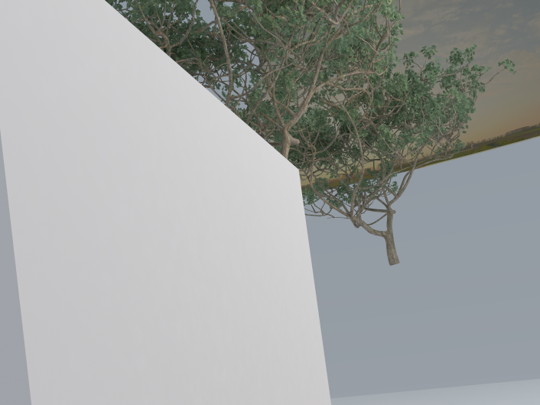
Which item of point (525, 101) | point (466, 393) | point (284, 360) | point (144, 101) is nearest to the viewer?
point (144, 101)

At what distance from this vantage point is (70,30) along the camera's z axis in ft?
7.75

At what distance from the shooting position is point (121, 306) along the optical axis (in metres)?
2.31

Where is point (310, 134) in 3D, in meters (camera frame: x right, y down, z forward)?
(0.82, -1.40, 14.44)

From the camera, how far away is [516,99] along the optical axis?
1794 cm

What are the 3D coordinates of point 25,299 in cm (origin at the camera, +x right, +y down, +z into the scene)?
(-66, 26, 178)

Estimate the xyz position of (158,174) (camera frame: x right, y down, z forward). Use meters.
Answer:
(-0.47, -0.12, 2.88)

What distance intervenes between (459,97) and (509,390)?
5.22m

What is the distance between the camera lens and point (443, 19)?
19.3 metres

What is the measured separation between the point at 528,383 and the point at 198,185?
1118 cm

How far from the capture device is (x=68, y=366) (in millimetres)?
1911

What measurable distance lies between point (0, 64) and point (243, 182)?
2348mm

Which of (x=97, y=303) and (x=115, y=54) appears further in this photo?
(x=115, y=54)

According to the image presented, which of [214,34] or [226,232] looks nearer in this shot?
[226,232]

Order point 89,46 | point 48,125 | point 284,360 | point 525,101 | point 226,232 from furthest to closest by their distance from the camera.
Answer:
1. point 525,101
2. point 284,360
3. point 226,232
4. point 89,46
5. point 48,125

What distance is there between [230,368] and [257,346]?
0.53m

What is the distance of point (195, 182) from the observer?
3311 millimetres

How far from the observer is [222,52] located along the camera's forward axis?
9.06 m

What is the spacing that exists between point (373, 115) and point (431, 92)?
1.43 m

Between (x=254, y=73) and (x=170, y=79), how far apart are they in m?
6.16

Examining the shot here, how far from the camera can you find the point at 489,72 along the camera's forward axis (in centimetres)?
1840

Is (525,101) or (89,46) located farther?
(525,101)

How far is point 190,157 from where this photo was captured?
331cm
